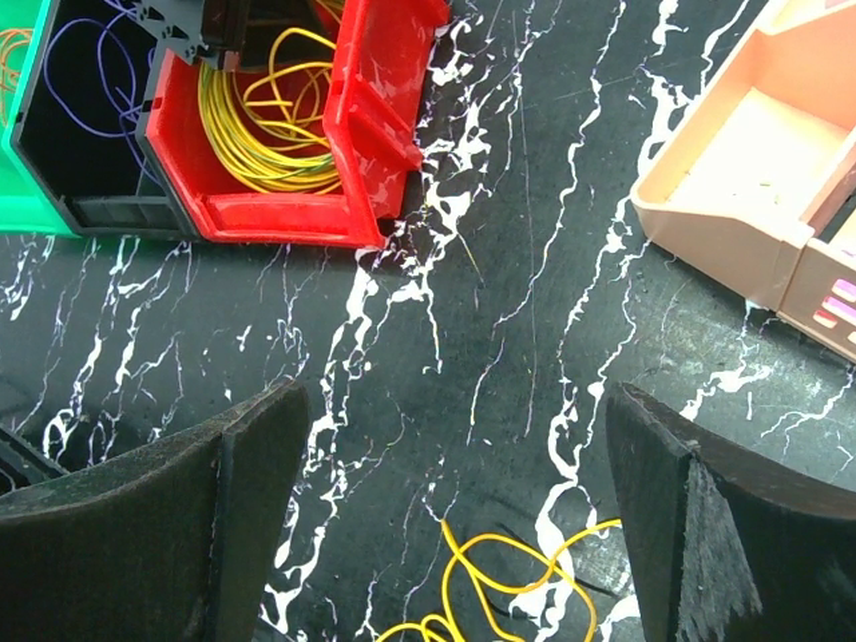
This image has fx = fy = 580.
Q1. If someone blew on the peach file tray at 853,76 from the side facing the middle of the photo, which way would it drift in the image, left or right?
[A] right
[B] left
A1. [A]

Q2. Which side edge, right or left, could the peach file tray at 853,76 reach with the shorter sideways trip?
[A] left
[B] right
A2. [B]

